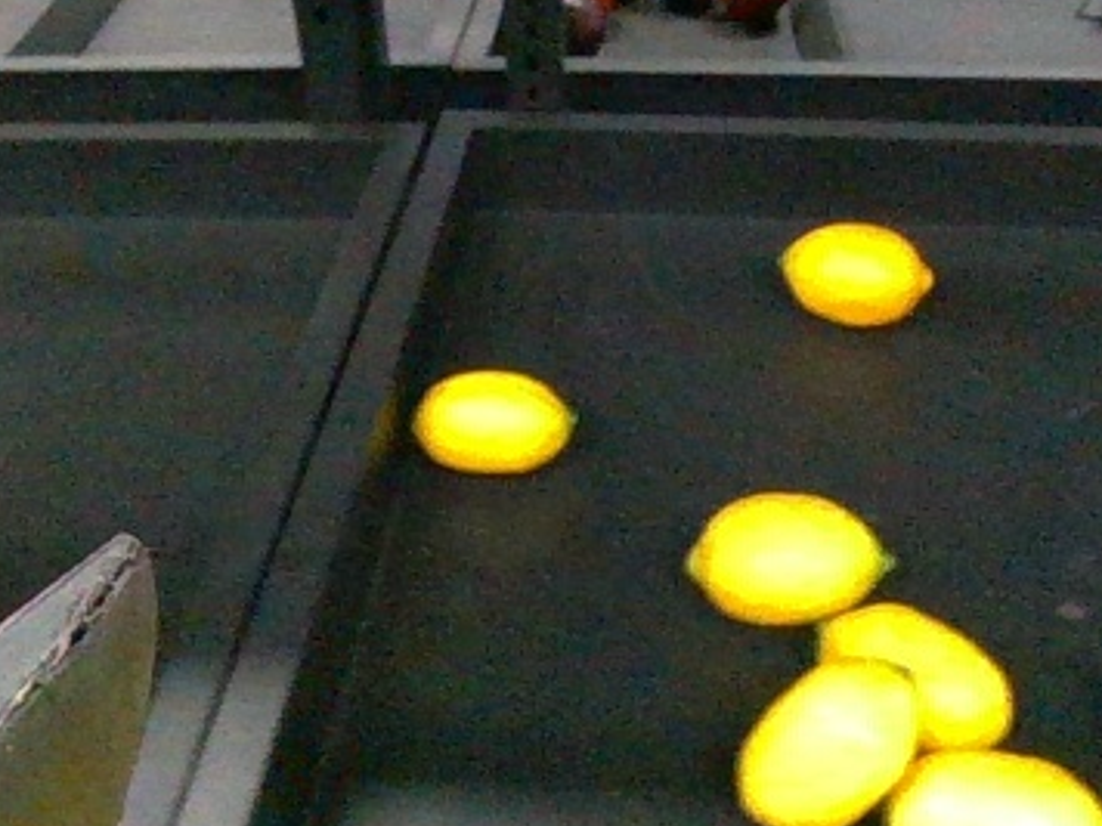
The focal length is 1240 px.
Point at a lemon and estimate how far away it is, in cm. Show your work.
Position in the image: (787, 558)
Edge pixels: (688, 558), (889, 558)
Size in pixels = 889 - 688 = 201 px
True size ≈ 9.8 cm
Distance = focal length × true size / size in pixels = 1240 × 9.8 / 201 = 60.5 cm
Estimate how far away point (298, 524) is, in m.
0.566
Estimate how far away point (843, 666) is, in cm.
52.5
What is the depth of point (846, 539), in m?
0.593
